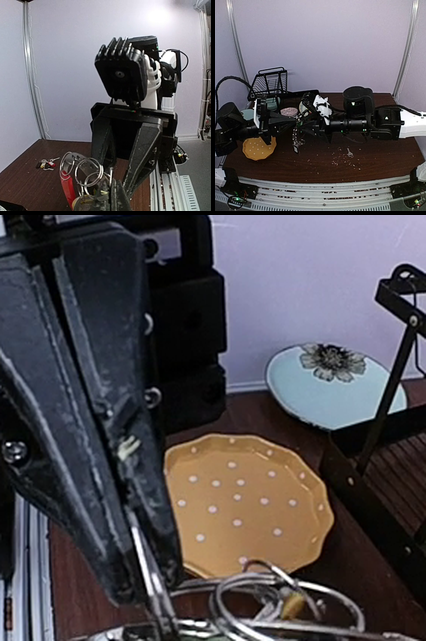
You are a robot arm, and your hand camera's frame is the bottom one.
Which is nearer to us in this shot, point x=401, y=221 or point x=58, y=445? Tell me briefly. Point x=58, y=445 is the nearer one.
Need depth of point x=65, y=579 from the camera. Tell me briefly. Roughly 44.2 cm from the viewpoint.
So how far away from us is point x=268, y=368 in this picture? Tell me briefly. Close to 68.4 cm.
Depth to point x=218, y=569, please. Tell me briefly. That's 45.6 cm.
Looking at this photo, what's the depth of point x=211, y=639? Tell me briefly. The camera is 8.5 cm from point x=211, y=639.
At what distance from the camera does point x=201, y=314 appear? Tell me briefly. The camera is 14.7 cm from point x=201, y=314.
